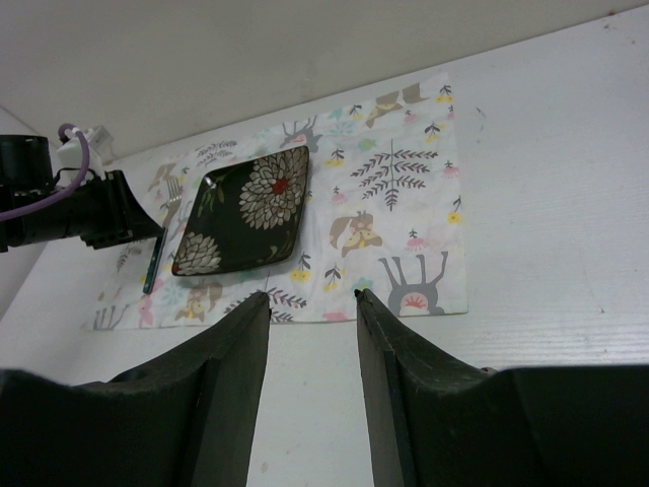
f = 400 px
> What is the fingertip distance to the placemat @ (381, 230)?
317 mm
